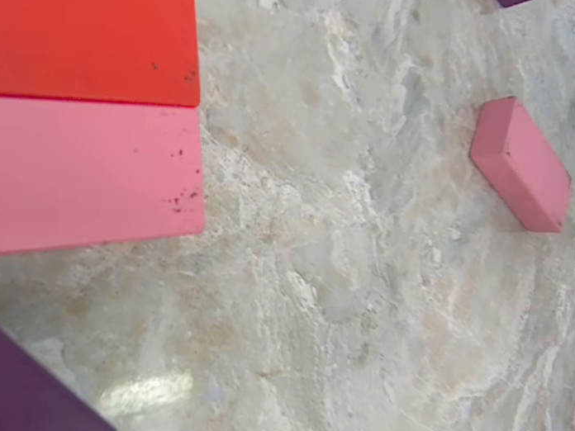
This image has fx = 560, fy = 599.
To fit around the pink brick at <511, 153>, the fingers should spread 32 mm.
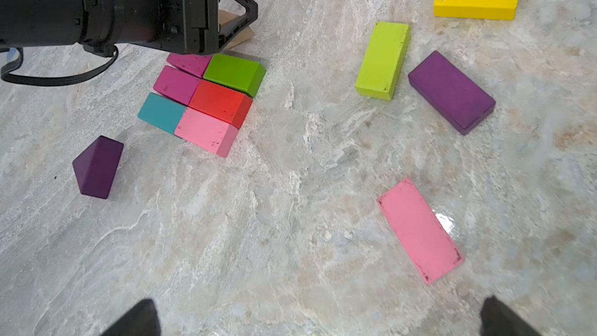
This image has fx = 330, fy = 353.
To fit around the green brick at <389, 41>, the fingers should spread 31 mm.
